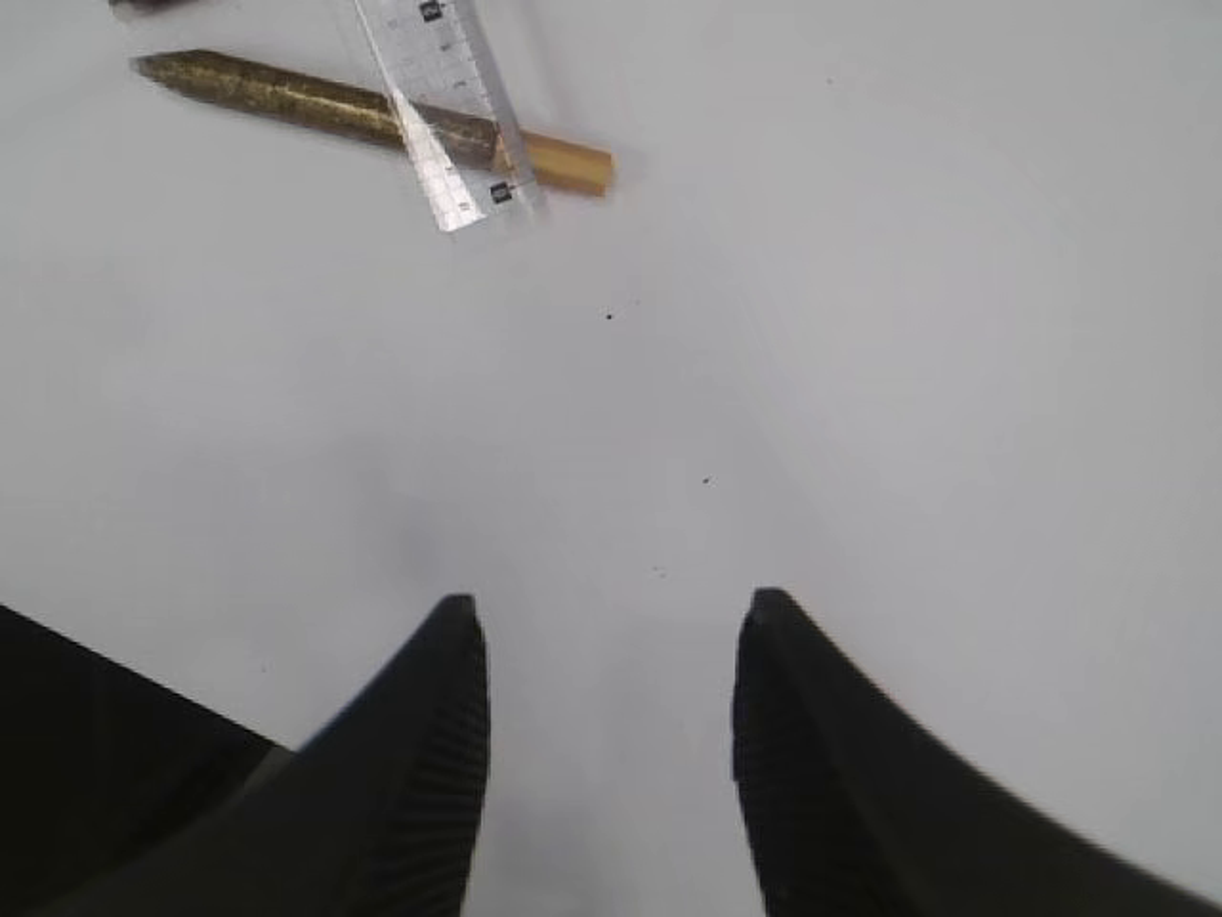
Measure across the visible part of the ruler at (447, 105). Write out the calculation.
True span: about 3.0 cm
Edges: (401, 122), (502, 86)
Span in pixels = sqrt((502 - 401)^2 + (122 - 86)^2) = 107 px
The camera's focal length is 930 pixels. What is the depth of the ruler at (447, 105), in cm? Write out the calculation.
Depth = focal length * true span / span in pixels = 930 * 3.0 / 107 = 26.1 cm
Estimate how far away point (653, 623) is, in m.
0.294
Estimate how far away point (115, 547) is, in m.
0.282
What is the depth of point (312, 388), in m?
0.278
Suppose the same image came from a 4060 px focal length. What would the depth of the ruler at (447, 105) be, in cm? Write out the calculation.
Depth = focal length * true span / span in pixels = 4060 * 3.0 / 107 = 113.8 cm
